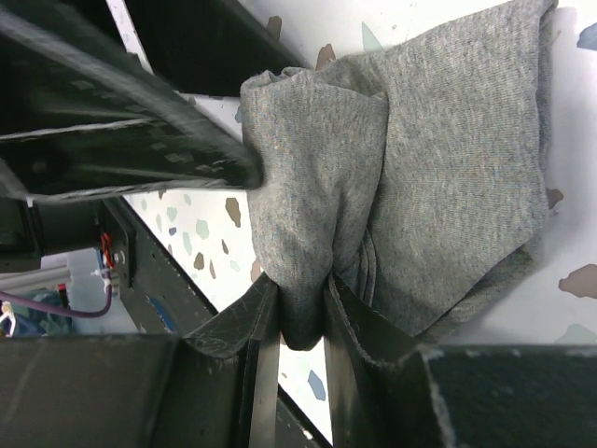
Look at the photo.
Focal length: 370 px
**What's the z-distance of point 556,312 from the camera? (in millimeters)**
100

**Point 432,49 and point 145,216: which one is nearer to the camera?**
point 432,49

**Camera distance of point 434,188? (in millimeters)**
112

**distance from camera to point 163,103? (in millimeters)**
104

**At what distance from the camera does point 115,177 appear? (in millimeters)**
124

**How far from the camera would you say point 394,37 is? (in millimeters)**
122

